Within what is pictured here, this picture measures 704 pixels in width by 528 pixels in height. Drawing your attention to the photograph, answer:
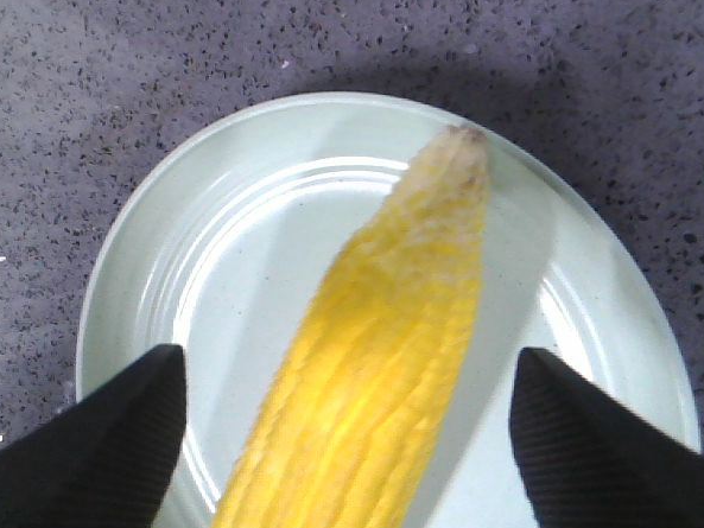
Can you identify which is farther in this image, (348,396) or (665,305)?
(665,305)

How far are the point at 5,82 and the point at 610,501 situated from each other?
0.915ft

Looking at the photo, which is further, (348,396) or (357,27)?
(357,27)

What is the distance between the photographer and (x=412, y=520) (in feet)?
0.621

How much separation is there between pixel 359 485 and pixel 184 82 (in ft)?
0.521

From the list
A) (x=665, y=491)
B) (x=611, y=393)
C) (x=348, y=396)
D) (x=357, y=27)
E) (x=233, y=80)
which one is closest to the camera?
(x=665, y=491)

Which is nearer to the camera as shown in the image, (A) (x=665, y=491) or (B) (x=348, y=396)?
(A) (x=665, y=491)

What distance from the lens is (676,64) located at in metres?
0.156

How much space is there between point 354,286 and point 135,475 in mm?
67

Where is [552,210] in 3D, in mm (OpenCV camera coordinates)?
(51, -14, 148)

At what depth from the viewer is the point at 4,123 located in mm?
259

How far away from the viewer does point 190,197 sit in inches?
7.85

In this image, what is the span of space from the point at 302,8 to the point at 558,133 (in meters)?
0.095

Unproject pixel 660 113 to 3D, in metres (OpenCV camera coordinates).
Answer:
(0.084, -0.041, 0.159)

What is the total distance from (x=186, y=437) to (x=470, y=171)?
15.0 cm

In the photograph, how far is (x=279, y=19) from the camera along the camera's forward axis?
0.200 meters

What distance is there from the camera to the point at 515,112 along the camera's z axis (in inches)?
6.80

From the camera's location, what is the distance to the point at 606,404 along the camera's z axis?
0.094 m

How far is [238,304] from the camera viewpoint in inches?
8.26

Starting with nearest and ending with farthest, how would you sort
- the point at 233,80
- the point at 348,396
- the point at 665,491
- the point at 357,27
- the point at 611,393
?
the point at 665,491, the point at 348,396, the point at 611,393, the point at 357,27, the point at 233,80

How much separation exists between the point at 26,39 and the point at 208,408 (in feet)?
0.574

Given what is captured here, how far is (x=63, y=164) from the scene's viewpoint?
0.808ft

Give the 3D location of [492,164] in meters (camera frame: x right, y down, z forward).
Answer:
(0.036, -0.025, 0.148)
